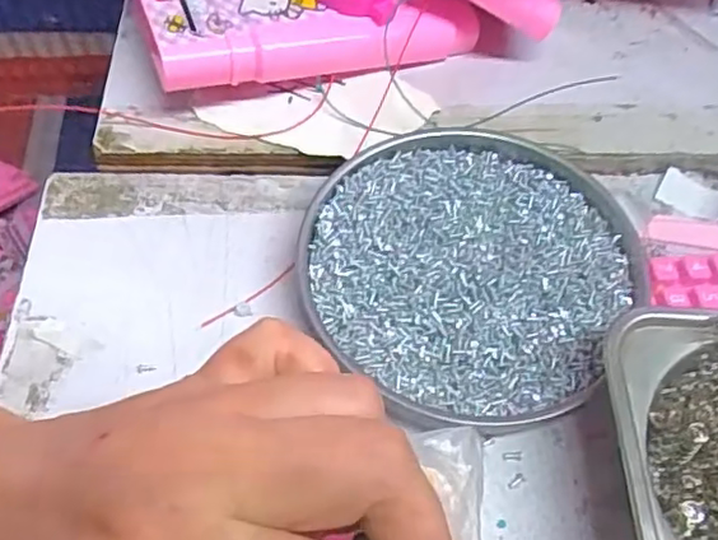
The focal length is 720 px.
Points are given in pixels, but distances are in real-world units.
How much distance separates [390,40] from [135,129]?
0.127 metres

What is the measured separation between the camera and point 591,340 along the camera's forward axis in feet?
0.896

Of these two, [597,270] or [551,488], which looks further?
[597,270]

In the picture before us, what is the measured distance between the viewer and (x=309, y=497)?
0.152 m

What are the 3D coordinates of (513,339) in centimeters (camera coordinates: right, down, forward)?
(6.1, 2.7, 28.3)

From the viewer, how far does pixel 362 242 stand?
297 millimetres

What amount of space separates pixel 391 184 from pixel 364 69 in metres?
0.071

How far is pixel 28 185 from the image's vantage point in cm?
110.9

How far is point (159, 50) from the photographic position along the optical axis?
1.011ft

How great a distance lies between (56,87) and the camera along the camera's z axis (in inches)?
50.21

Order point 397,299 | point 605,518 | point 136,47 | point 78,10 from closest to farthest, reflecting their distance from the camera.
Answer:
point 605,518 → point 397,299 → point 136,47 → point 78,10

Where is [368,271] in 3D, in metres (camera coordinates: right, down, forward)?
(0.004, 0.001, 0.295)

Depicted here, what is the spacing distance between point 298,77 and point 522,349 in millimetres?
163

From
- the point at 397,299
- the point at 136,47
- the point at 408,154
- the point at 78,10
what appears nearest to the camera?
the point at 397,299

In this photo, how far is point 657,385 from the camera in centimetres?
24.3

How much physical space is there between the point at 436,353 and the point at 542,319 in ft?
0.150

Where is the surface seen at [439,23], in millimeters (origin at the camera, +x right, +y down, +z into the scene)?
(40, -122, 355)

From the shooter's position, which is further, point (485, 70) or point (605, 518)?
point (485, 70)

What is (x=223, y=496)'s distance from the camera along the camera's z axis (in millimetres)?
148

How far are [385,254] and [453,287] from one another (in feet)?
0.104

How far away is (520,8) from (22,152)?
1206 millimetres

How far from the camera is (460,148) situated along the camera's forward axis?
1.070 ft

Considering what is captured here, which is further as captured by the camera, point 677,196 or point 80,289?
point 677,196
